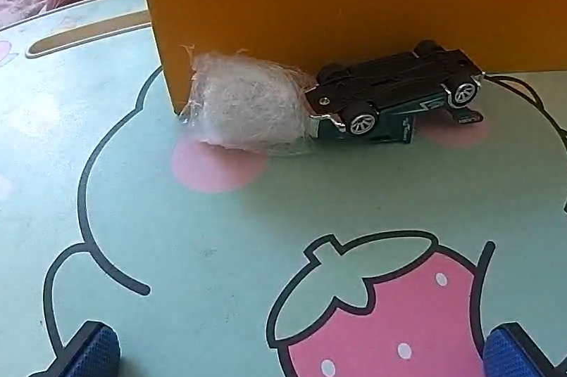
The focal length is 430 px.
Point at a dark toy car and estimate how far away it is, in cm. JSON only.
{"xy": [373, 99], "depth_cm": 14.1}
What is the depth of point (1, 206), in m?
0.14
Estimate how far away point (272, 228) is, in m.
0.14
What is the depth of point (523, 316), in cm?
11.8
